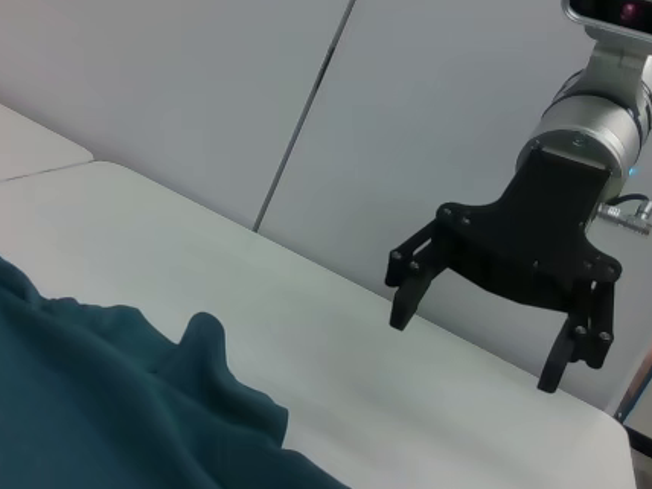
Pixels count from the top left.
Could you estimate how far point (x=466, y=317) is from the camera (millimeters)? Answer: 932 millimeters
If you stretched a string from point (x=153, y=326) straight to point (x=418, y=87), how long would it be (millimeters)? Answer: 398 millimeters
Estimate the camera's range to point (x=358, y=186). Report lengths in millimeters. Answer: 936 millimeters
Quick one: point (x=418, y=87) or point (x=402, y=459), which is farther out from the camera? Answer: point (x=418, y=87)
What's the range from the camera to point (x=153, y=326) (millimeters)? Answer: 632 millimeters
